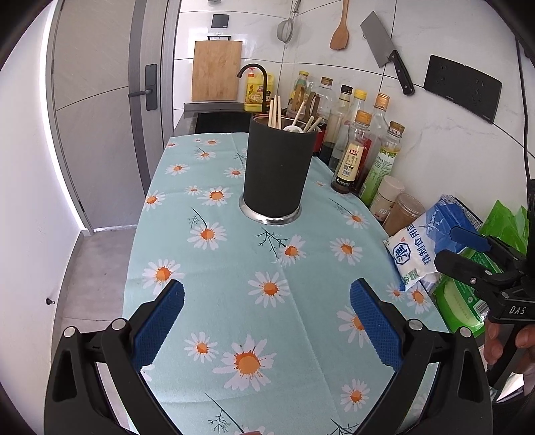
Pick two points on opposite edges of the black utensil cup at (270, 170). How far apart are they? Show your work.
True size ≈ 9.8 cm
Endpoints: (246, 165), (305, 178)
Size in the image = √((305 − 246)² + (178 − 165)²) = 60 px
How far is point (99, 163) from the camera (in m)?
0.987
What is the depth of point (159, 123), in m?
0.987
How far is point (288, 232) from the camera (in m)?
0.350
